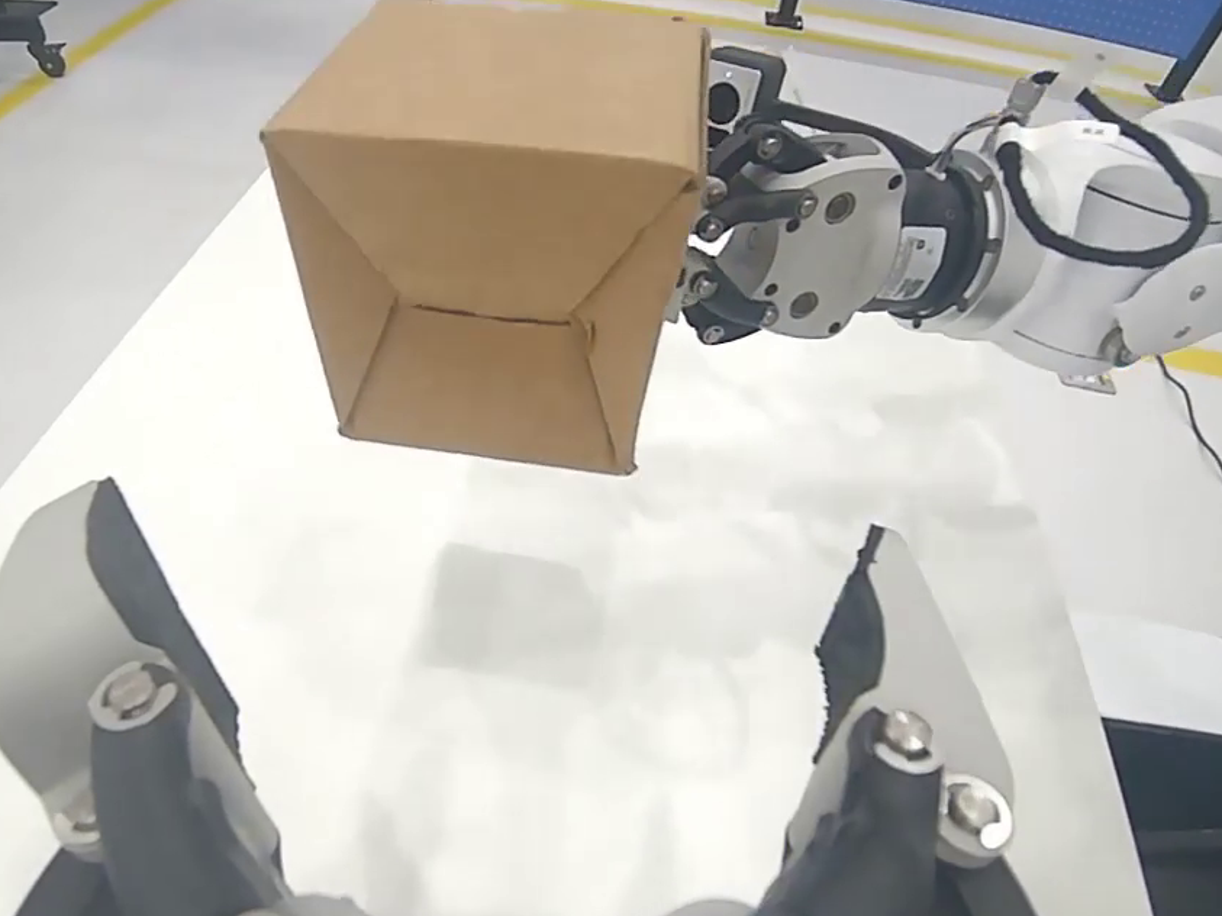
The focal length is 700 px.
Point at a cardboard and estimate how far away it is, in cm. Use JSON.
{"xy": [486, 180], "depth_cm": 12.6}
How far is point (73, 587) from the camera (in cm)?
8.6
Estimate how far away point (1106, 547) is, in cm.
115.6
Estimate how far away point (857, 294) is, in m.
0.27
